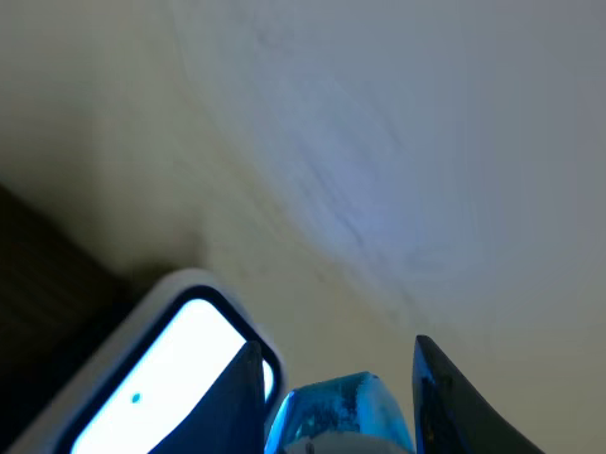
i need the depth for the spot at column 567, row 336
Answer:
24.3cm
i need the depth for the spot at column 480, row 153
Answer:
17.3cm
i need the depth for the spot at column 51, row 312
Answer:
20.9cm
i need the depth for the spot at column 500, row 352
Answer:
26.0cm
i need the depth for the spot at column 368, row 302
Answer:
24.4cm
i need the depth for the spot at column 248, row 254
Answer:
22.9cm
